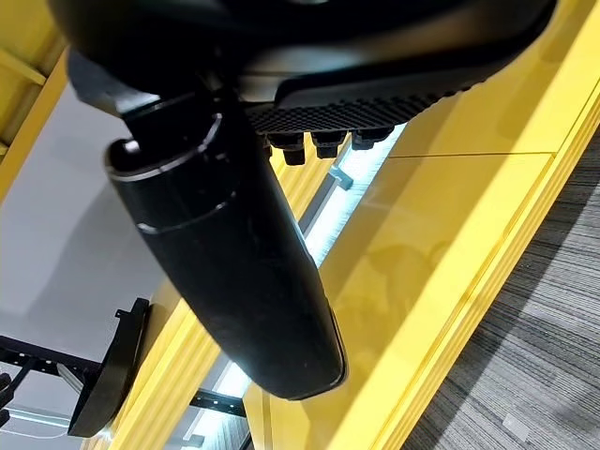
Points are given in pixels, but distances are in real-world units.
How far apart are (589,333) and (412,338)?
30.5 centimetres

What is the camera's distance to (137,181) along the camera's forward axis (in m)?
0.051

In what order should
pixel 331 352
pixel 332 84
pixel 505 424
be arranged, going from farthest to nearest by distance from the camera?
pixel 505 424
pixel 331 352
pixel 332 84

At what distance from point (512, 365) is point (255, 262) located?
0.663m

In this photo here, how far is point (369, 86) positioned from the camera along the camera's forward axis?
2.05 inches

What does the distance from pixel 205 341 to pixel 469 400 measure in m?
0.555

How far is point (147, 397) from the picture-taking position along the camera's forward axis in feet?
0.942

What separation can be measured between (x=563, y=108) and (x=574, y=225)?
0.790 feet

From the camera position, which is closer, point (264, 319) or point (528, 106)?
point (264, 319)

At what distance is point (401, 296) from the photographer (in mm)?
504

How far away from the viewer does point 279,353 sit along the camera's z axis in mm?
78

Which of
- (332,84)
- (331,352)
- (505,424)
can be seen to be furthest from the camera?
(505,424)

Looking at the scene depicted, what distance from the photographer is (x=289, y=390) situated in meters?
0.089

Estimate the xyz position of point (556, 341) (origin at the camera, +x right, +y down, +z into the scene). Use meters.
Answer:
(0.452, 0.189, 0.488)

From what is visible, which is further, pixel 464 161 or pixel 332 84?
pixel 464 161

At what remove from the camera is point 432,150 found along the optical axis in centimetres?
64.7

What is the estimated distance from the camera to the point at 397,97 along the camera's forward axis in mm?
55

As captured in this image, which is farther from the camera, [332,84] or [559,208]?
[559,208]

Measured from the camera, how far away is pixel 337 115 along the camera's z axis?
0.204 ft

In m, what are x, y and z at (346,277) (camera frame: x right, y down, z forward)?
(0.118, 0.105, 0.680)

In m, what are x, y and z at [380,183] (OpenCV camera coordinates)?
(0.222, -0.135, 0.760)

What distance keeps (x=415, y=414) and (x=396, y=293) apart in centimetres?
19.2

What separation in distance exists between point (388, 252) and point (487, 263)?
0.212 meters
